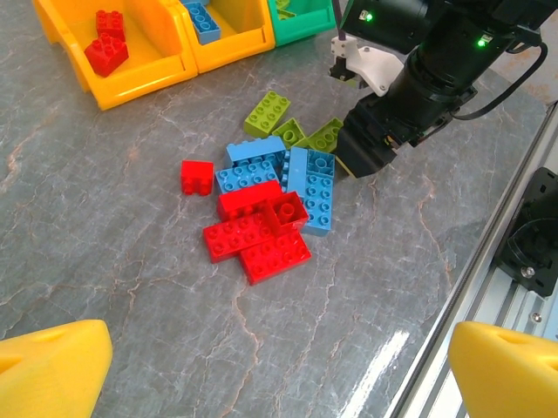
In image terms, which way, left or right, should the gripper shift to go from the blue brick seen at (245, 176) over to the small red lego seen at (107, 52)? Left
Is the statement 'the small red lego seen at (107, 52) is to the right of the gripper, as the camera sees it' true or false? False
